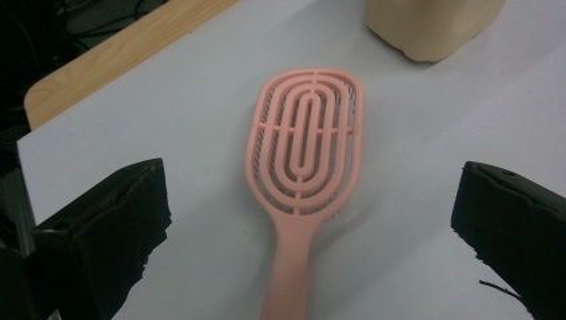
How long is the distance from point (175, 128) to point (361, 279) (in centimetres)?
18.8

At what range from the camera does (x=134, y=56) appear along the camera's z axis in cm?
32.7

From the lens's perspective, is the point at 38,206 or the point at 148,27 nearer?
the point at 38,206

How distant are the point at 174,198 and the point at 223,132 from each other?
6.5 centimetres

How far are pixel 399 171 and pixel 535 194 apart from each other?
13.6 cm

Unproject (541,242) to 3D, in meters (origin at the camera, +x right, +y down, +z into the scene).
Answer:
(0.057, 0.018, 0.063)

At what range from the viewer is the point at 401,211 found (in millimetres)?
190

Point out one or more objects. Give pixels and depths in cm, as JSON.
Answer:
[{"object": "pink hairbrush", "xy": [303, 174], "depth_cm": 18.0}]

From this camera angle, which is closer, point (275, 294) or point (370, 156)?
point (275, 294)

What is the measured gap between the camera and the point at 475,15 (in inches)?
7.70

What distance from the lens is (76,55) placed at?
1.310m

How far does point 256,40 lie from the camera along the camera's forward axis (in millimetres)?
276

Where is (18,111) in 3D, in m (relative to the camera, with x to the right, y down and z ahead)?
(-0.983, -0.182, 1.067)

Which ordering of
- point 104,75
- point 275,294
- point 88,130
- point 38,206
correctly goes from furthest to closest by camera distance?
point 104,75
point 88,130
point 38,206
point 275,294

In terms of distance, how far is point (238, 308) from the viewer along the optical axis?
18.4cm

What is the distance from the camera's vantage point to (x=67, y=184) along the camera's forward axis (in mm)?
247

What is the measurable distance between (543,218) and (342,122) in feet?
0.421

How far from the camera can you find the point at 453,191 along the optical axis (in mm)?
189
